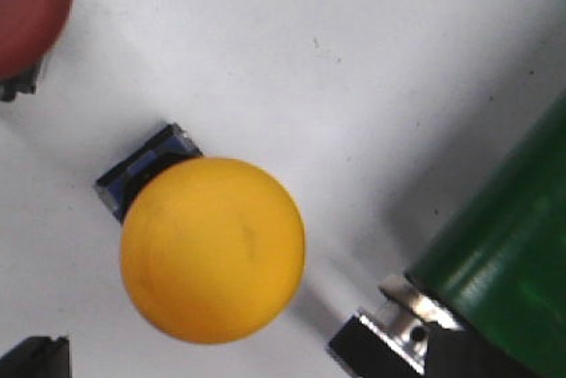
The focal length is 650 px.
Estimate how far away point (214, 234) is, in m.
0.128
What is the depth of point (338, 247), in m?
0.218
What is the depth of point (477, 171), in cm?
22.5
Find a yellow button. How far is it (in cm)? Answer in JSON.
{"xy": [212, 229], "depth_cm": 12.8}
